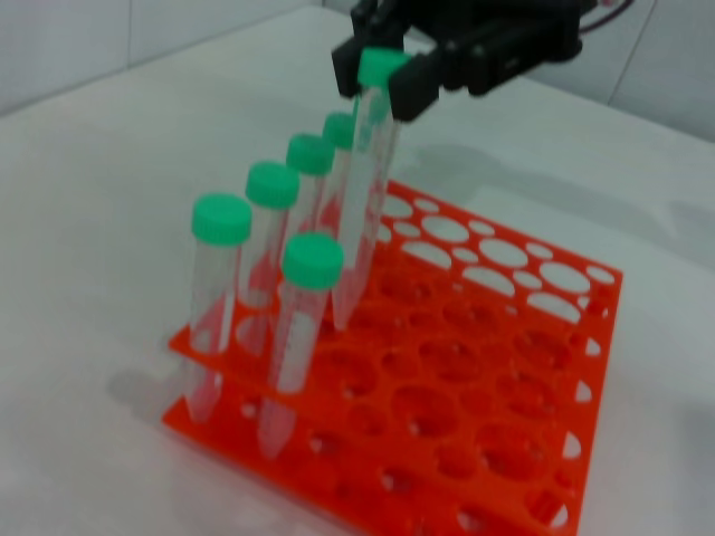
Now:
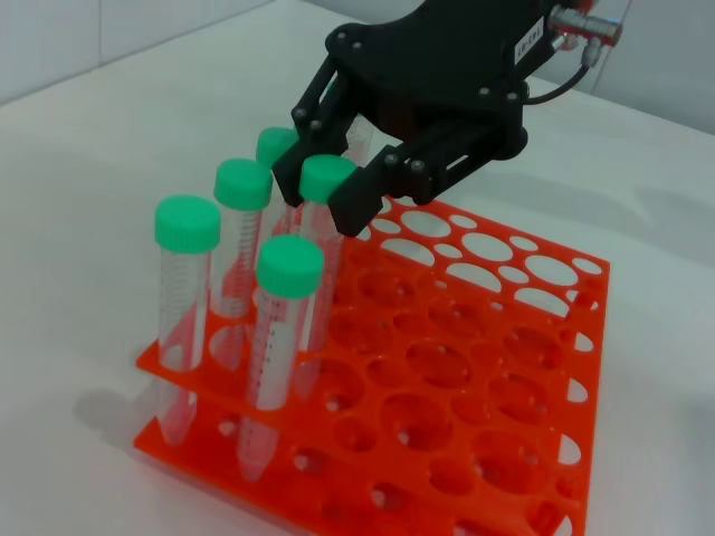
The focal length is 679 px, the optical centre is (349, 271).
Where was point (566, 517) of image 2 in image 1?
[563, 506]
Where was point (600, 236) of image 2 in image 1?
[617, 246]
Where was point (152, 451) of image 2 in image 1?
[178, 428]
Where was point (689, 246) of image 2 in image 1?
[706, 259]
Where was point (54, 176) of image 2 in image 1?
[94, 170]
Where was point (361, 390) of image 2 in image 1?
[375, 380]
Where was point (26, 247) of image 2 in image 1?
[67, 235]
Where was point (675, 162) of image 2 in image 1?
[697, 177]
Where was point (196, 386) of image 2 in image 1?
[222, 369]
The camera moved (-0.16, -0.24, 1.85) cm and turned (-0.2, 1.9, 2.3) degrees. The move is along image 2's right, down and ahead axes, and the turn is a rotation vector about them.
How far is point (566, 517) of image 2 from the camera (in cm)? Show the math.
Match in image 1: (563, 506)
Lens distortion: small
With the camera's turn undone = (563, 506) rotated by (0.2, -1.9, -2.3) degrees = (547, 493)
Parallax in y = 493 - 517 = -24 px
Pixels from centre = 493 - 271 = 222 px
Depth = (focal length × move down - pixels from centre × move ahead) / parallax = (679 × (-0.24) - 222 × 1.85) / (-24) = (-162.96 - 410.7) / (-24) = -573.66 / (-24) = 23.9 cm
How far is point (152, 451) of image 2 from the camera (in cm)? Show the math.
Match in image 1: (178, 428)
Lens distortion: small
With the camera's turn undone = (178, 428) rotated by (0.2, -1.9, -2.3) degrees = (160, 434)
Parallax in y = 434 - 451 = -17 px
Pixels from centre = 434 - 271 = 163 px
Depth = (focal length × move down - pixels from centre × move ahead) / parallax = (679 × (-0.24) - 163 × 1.85) / (-17) = (-162.96 - 301.55) / (-17) = -464.51 / (-17) = 27.3 cm
